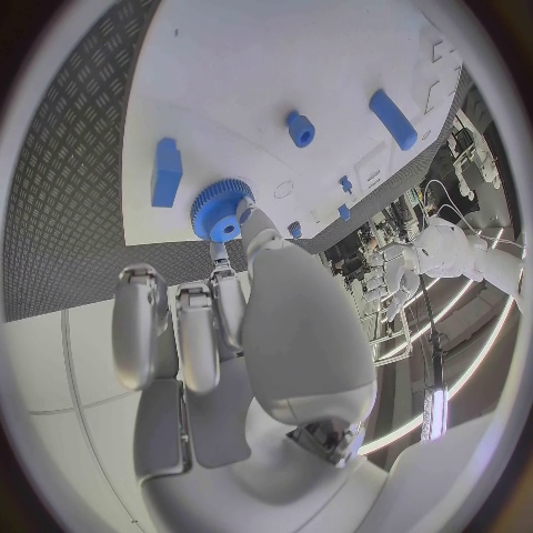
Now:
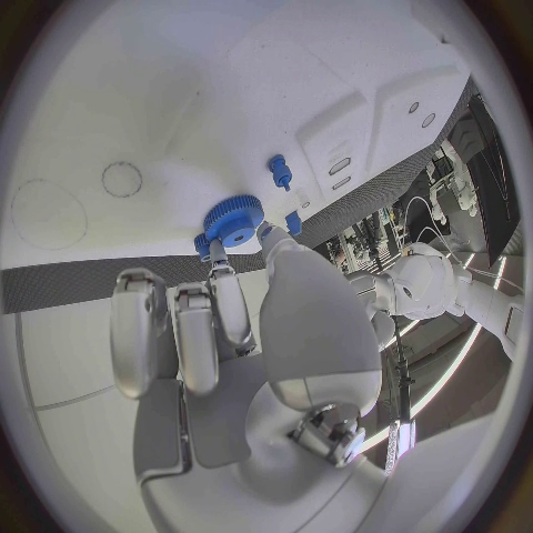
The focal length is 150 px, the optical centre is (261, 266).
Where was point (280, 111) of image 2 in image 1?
[350, 158]
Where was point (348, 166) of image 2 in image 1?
[377, 173]
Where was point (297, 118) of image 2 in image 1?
[355, 159]
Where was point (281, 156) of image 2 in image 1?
[346, 176]
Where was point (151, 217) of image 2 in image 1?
[279, 209]
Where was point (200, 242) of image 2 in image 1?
[294, 227]
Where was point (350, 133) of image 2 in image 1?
[379, 160]
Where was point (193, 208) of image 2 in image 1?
[300, 205]
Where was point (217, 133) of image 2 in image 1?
[326, 170]
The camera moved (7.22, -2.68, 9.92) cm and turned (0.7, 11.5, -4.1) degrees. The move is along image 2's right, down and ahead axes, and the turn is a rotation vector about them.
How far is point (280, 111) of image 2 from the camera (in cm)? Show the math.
Match in image 1: (350, 158)
Lens distortion: too large to triangulate
Depth by eye ≈ 6.5 cm
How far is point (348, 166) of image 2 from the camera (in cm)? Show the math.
Match in image 1: (377, 173)
Lens distortion: too large to triangulate
Depth by eye ≈ 12.4 cm
